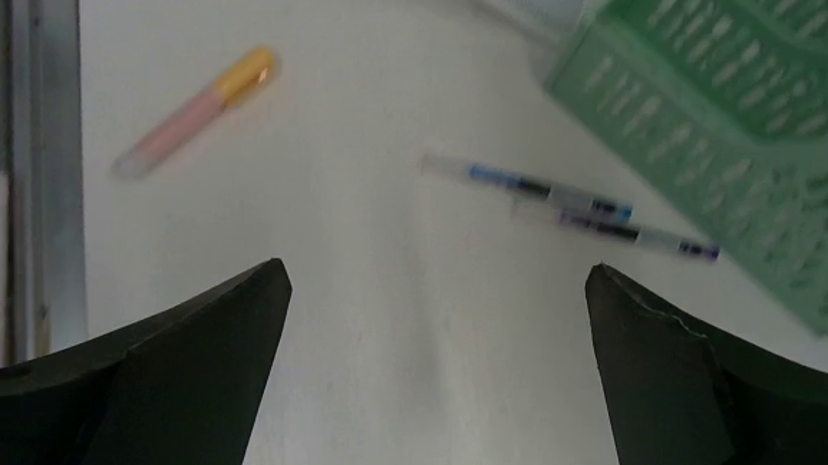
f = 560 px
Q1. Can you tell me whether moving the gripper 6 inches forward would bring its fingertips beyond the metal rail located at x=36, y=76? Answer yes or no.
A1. no

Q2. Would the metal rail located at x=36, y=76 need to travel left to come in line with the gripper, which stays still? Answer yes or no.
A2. no

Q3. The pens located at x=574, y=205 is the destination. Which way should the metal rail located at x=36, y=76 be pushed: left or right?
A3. right

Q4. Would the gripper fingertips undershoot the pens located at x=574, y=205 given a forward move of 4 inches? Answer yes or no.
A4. yes

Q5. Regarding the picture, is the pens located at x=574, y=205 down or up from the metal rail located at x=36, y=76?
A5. down

